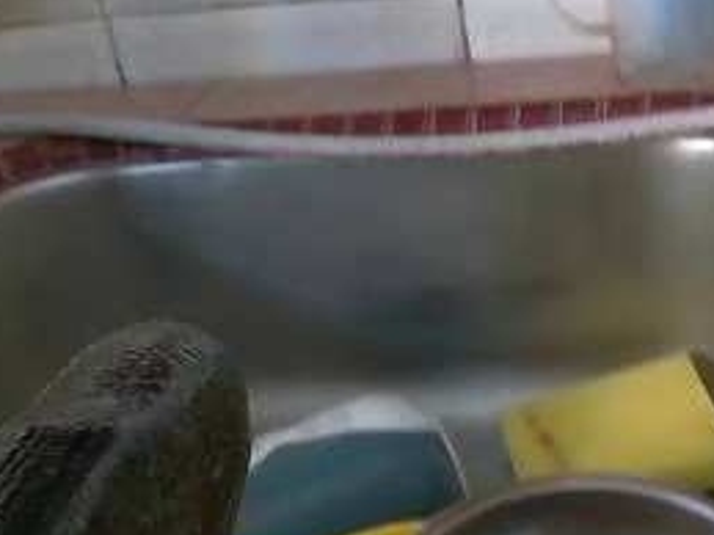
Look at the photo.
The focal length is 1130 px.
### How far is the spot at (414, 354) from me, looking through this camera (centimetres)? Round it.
~53 cm

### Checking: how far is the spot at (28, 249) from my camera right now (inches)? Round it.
~21 in

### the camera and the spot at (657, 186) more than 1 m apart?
no

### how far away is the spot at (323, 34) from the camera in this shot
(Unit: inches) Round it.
~22 in

